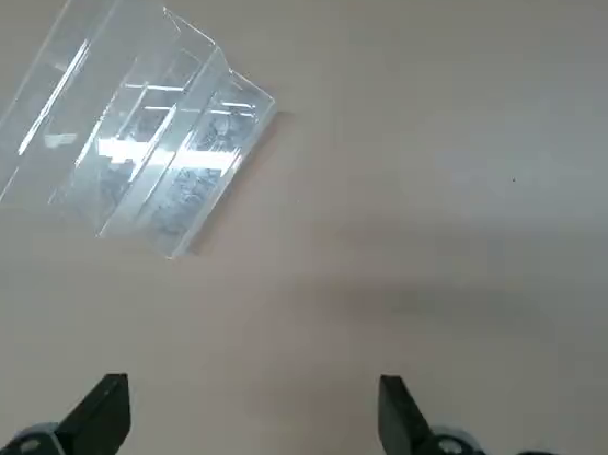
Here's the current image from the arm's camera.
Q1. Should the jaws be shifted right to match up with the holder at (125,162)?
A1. no

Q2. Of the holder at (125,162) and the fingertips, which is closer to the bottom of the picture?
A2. the fingertips

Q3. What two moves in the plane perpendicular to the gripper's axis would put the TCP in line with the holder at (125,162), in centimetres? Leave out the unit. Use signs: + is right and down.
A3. -16.6, -10.1

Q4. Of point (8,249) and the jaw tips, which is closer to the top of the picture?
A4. point (8,249)

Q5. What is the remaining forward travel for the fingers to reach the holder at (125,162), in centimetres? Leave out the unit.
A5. 32.3

